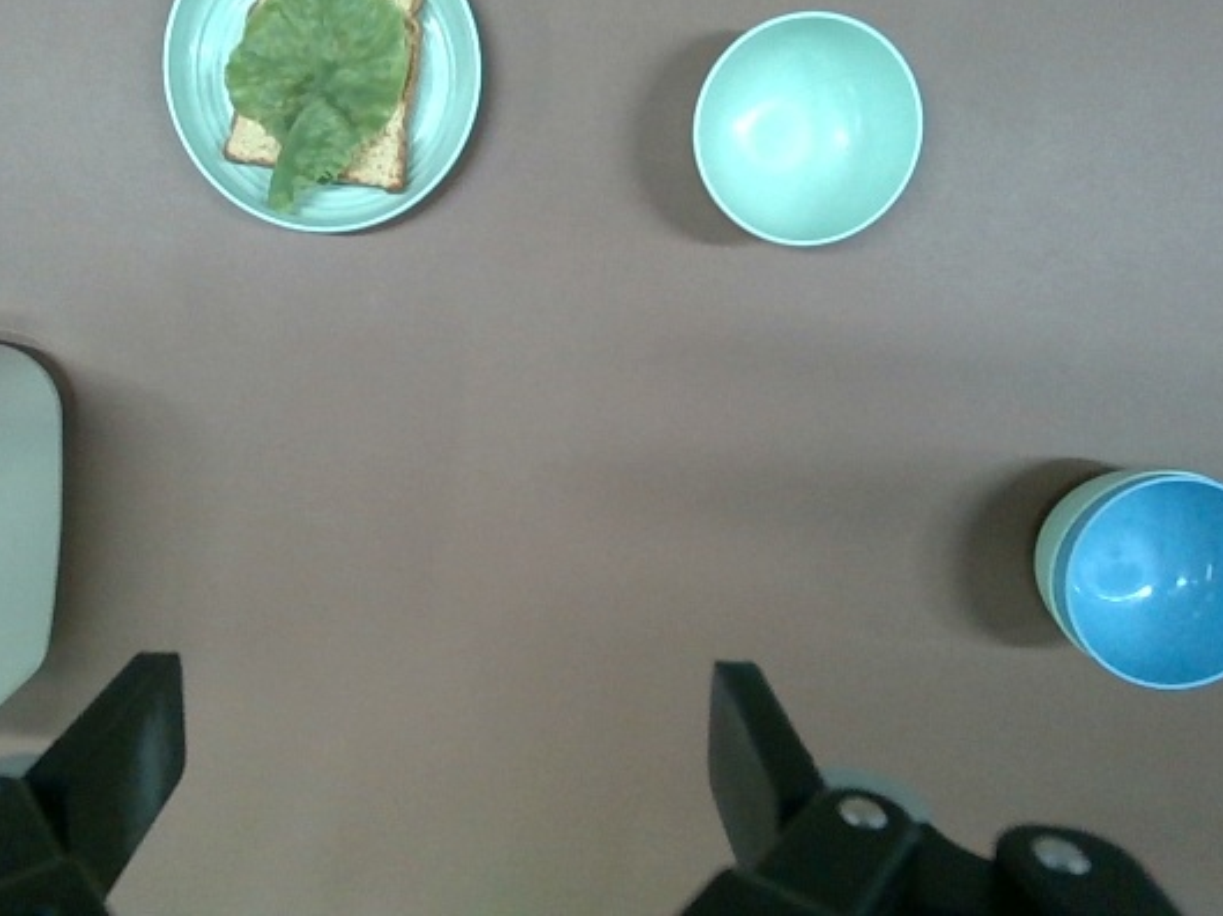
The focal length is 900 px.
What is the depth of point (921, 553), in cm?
62.0
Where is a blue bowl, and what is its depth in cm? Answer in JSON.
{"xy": [1136, 574], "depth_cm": 59.7}
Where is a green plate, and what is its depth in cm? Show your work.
Position in the image: (206, 19)
Edge pixels: (165, 67), (479, 67)
Apparent size = 479 - 165 = 314 px
Actual size ≈ 19.8 cm
Depth = focal length · actual size / apparent size = 900 · 19.8 / 314 = 56.8 cm
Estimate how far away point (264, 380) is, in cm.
61.4
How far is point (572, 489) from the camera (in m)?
0.619
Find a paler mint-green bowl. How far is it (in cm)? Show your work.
Position in the image: (808, 123)
Edge pixels: (808, 12), (808, 244)
Apparent size = 244 - 12 = 232 px
Actual size ≈ 13.5 cm
Depth = focal length · actual size / apparent size = 900 · 13.5 / 232 = 52.4 cm
